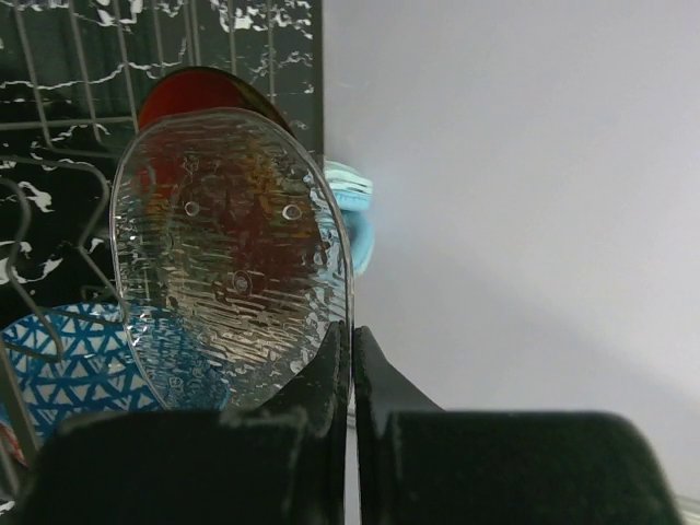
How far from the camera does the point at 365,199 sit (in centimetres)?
55.6

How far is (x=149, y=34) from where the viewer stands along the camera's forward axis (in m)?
0.308

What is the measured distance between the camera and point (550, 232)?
1.790 ft

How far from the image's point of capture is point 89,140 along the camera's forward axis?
277mm

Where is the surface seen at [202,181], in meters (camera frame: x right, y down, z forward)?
(-0.061, -0.035, 0.172)

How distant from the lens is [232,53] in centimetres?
40.0

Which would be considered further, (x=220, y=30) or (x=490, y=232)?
(x=490, y=232)

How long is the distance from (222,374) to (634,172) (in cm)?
50.7

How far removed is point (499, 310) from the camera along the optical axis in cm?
61.1

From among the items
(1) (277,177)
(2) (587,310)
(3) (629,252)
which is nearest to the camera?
(1) (277,177)

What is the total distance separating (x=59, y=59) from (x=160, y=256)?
163mm

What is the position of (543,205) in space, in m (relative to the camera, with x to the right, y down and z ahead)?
(0.238, -0.078, 0.537)

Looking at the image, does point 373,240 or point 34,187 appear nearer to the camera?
point 34,187

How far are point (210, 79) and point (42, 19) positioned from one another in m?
0.100

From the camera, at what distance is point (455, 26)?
0.502 m

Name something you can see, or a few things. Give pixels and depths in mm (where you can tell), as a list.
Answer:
- blue patterned bowl (66,361): 252 mm
- clear glass dish (230,263)

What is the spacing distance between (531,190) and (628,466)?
55.7cm

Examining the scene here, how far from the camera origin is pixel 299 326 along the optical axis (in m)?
0.170
